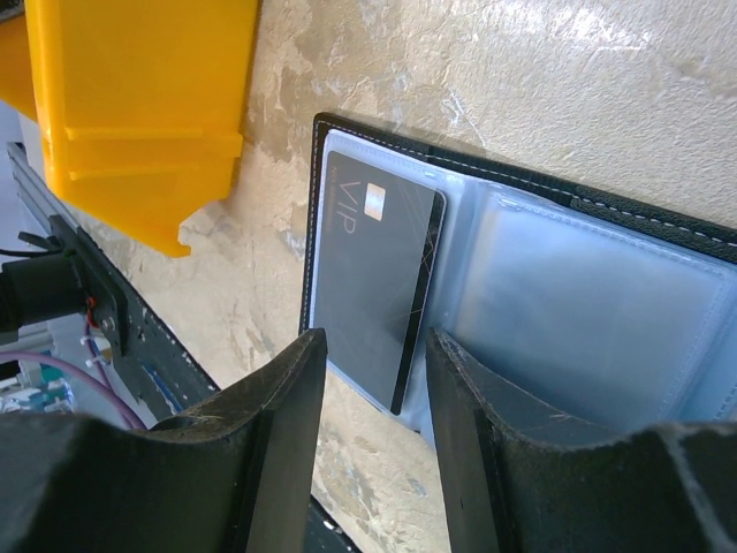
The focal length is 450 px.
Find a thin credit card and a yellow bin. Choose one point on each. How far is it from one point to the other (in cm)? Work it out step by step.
Thin credit card: pixel (382, 219), depth ≈ 15.0 cm
Yellow bin: pixel (139, 80), depth ≈ 16.3 cm
Gap across the image ≈ 10.3 cm
Depth gap = 16.3 - 15.0 = 1.3 cm
Straight-line distance = √(gap across the image² + depth gap²) = √(10.3² + 1.3²) = 10.4 cm
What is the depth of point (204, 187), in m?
0.212
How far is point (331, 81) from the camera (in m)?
0.164
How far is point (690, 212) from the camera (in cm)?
9.8
